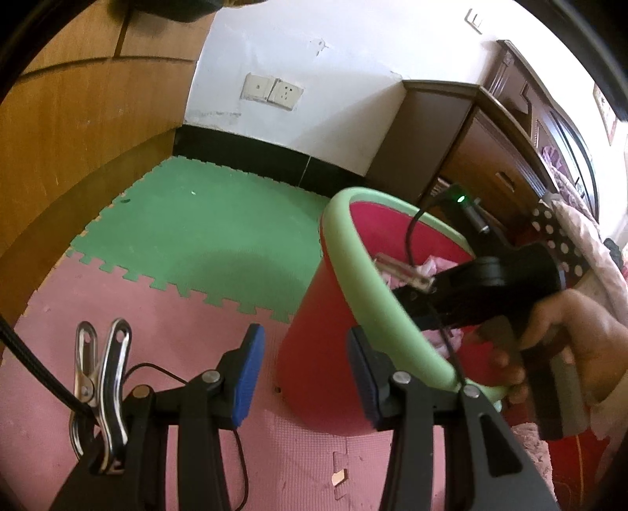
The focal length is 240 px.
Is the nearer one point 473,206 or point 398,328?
point 398,328

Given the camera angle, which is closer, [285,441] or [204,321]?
[285,441]

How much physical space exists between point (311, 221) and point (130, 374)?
1.903 feet

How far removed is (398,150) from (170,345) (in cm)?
70.4

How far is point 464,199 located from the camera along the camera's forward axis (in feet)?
0.468

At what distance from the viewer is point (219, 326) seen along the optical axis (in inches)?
13.68

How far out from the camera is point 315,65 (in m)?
0.538

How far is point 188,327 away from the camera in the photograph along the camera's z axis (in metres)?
0.326

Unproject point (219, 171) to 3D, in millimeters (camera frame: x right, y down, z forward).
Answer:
(-276, -320, 717)

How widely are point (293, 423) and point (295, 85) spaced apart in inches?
32.80

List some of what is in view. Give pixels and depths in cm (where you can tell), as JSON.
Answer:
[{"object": "dark wooden cabinet", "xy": [483, 149], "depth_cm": 36.1}, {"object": "small scrap", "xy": [340, 478]}, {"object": "wooden panel", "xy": [86, 118]}]

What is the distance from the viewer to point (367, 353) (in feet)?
0.303

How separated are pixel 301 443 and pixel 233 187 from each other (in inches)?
25.88

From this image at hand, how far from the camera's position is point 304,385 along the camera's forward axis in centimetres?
23.5

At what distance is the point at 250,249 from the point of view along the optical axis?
1.636ft

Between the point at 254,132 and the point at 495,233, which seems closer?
the point at 495,233

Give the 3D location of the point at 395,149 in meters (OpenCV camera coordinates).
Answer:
(0.268, -0.343, 0.600)

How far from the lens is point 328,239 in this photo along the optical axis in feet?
0.493
